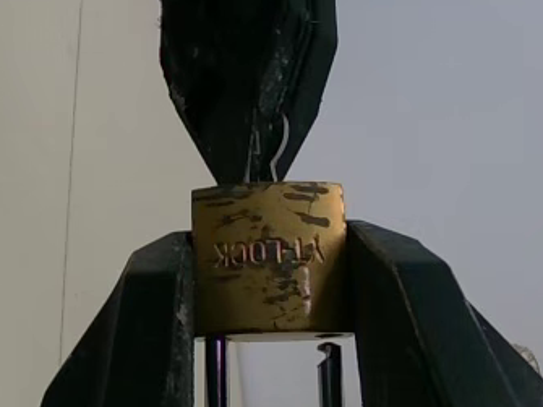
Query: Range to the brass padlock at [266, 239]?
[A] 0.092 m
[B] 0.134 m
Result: [A]
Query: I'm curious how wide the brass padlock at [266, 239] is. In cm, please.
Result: 2.1 cm.
